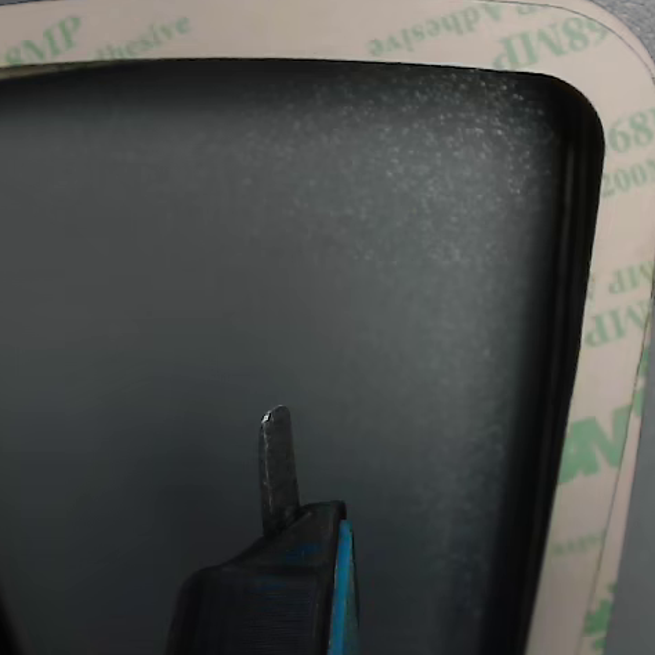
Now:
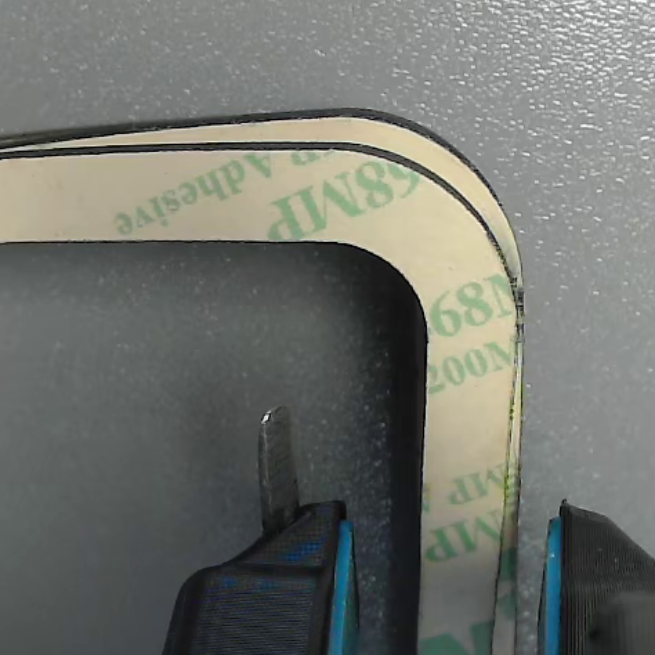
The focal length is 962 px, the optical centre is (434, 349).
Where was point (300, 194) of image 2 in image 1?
[520, 36]
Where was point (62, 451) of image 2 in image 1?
[235, 279]
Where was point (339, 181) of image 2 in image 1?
[550, 29]
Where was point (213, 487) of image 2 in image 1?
[373, 313]
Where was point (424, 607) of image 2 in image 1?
[580, 388]
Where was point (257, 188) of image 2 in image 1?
[488, 28]
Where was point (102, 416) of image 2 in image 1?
[280, 246]
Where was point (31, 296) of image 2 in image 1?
[227, 136]
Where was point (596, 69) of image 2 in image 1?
out of view
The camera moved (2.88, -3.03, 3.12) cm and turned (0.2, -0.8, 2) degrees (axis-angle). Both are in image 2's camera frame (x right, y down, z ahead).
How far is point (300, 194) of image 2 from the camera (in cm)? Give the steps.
Same point in image 1: (520, 36)
Lens distortion: too large to triangulate
Depth by eye ≈ 10.7 cm
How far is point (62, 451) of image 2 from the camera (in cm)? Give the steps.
Same point in image 1: (235, 279)
Lens distortion: too large to triangulate
Depth by eye ≈ 15.8 cm
